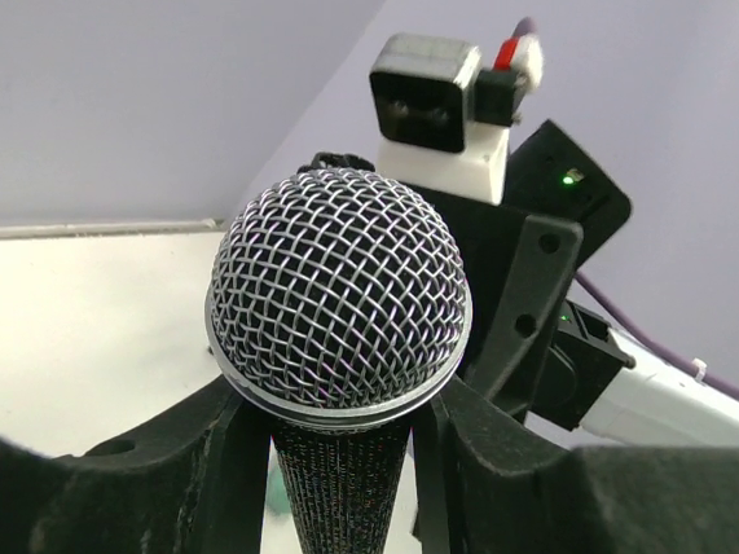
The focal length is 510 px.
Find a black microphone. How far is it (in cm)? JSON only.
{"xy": [341, 298], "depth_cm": 8.6}
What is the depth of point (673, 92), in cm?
60.2
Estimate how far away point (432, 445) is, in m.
0.09
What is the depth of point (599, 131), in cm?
64.1
